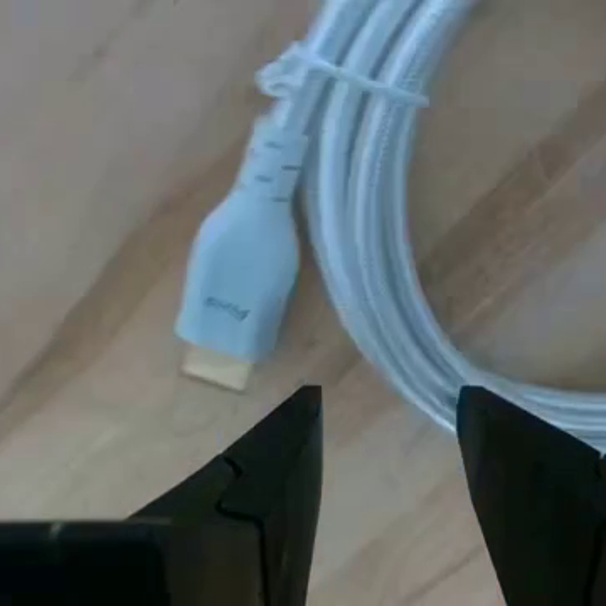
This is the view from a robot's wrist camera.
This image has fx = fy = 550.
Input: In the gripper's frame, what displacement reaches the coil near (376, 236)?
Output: left 0.1 in / up 1.3 in / forward 0.2 in
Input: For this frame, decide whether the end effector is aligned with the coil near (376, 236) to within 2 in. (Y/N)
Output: Y
